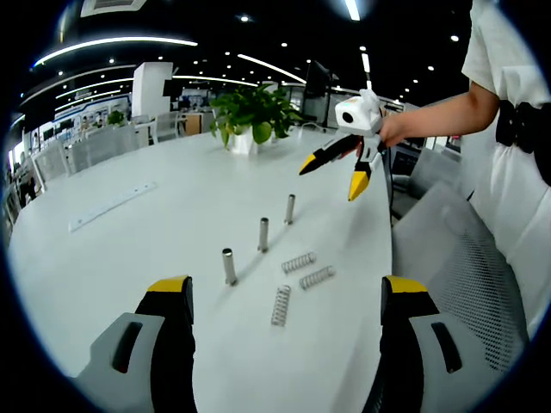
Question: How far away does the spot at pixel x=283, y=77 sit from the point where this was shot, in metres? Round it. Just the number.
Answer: 5.28

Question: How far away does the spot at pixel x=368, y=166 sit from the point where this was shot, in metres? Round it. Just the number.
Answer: 0.25

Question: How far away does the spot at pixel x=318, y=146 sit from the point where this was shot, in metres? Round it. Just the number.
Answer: 1.04

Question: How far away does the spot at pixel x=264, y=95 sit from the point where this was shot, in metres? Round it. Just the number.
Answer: 0.59

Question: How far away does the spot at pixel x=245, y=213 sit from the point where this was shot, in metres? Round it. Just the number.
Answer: 0.36

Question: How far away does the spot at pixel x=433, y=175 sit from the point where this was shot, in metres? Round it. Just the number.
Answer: 1.18

